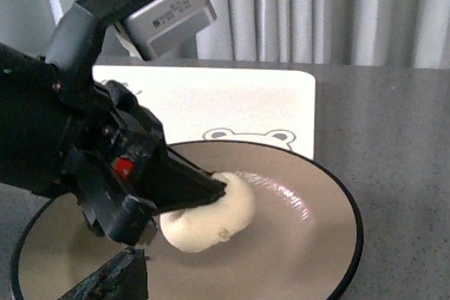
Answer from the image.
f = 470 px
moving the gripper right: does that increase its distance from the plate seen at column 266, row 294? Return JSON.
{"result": true}

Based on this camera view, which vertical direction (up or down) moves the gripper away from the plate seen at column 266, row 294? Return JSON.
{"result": "up"}

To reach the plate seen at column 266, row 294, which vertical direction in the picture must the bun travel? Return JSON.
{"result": "down"}

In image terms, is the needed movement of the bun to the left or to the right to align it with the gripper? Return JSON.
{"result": "right"}

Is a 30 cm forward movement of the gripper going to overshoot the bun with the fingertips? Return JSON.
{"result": true}

